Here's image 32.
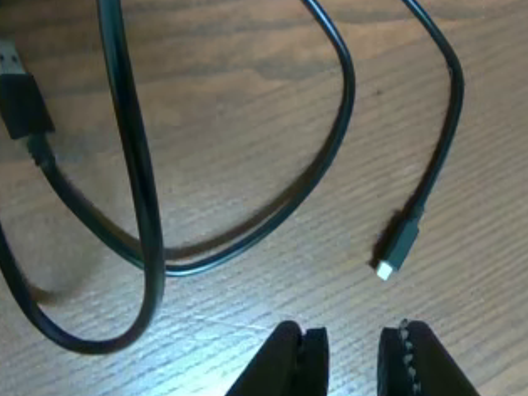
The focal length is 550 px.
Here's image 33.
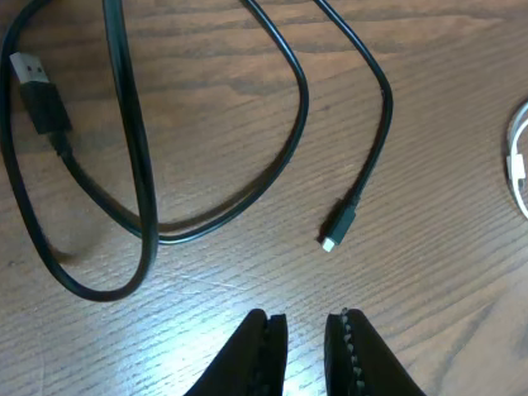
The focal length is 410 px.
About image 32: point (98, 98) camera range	20.4 centimetres
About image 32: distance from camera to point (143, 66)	20.8 centimetres
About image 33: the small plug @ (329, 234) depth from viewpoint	22.1 centimetres
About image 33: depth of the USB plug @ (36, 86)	17.3 centimetres
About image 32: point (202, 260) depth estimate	20.8 centimetres
